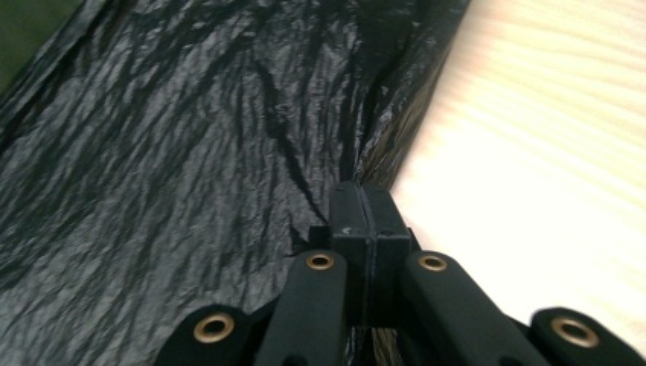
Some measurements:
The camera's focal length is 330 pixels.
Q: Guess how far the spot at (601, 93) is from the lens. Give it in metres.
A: approximately 0.136 metres
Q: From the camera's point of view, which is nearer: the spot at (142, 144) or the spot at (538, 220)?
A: the spot at (538, 220)
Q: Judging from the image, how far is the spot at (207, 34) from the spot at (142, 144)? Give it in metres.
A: approximately 0.073 metres
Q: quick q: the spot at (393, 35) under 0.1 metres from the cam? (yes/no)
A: no
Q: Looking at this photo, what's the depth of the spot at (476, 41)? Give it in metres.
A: approximately 0.157 metres
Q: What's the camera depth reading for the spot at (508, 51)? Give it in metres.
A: approximately 0.152 metres
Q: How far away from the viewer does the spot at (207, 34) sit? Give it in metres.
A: approximately 0.186 metres
